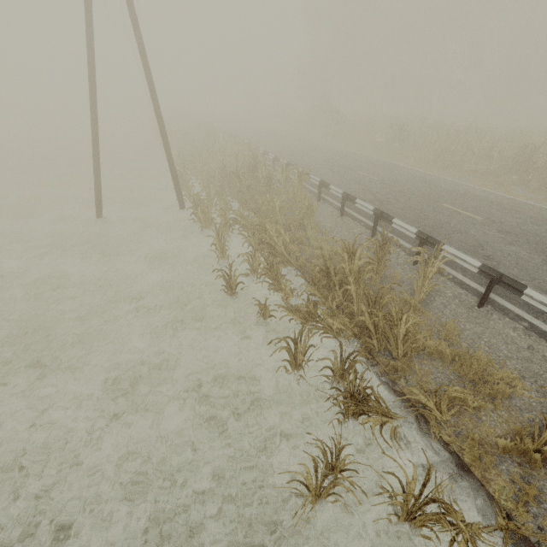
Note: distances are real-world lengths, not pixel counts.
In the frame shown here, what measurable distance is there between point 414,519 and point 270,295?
5921mm

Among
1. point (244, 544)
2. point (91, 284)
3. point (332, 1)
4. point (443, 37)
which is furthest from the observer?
point (332, 1)

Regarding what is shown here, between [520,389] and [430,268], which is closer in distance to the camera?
[520,389]

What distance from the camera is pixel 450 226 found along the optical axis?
9.73 meters

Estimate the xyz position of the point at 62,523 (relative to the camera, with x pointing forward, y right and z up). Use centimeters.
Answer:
(419, -323, -383)

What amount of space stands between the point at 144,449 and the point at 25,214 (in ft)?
52.7

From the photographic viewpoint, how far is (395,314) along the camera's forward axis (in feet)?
16.2

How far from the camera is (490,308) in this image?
6.54 m

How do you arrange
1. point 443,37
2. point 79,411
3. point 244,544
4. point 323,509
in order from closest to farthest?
point 244,544, point 323,509, point 79,411, point 443,37

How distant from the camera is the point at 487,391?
472 cm

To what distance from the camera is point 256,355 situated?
6688mm

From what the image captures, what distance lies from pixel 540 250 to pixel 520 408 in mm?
5957

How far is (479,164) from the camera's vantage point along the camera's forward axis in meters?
15.3

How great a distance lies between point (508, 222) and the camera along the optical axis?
9.77 m

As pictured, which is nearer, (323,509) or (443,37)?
(323,509)

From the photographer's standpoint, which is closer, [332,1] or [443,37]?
[443,37]

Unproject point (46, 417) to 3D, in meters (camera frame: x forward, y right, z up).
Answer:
(5.57, -4.62, -2.94)

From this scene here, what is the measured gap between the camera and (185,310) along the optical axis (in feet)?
26.6
